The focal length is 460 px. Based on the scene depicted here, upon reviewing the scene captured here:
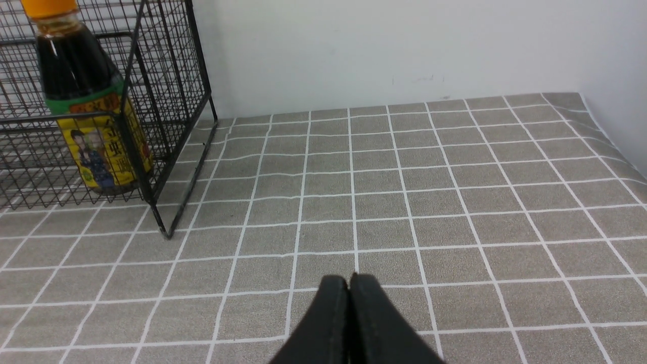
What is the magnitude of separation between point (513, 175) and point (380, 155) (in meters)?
0.132

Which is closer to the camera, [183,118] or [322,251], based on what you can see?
[322,251]

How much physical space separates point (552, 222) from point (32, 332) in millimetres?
401

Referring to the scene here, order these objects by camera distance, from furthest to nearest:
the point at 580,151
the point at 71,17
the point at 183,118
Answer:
the point at 183,118 → the point at 580,151 → the point at 71,17

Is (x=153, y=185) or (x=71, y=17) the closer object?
(x=71, y=17)

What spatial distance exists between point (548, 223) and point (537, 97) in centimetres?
25.5

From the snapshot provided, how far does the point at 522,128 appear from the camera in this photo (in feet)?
1.679

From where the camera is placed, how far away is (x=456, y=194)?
0.420 m

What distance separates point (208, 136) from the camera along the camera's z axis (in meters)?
0.548

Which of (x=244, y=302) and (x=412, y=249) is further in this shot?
(x=412, y=249)

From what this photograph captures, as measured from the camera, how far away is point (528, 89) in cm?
57.9

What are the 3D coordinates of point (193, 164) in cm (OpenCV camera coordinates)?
(-15.0, -2.8, 49.5)

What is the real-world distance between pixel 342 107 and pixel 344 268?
292 millimetres

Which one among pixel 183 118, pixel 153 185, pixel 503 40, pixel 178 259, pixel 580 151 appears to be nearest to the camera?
pixel 178 259

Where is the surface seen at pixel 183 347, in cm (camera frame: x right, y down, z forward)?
(-9.8, 10.3, 30.2)

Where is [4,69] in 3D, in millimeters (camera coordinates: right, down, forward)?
(-395, -145, 551)

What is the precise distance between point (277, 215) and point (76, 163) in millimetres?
165

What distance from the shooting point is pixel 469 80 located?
0.570 metres

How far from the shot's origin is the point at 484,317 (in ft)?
1.006

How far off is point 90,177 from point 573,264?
377mm

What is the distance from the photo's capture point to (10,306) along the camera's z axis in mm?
341

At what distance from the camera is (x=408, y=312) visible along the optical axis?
31.4 cm

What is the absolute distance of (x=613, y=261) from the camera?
1.119ft
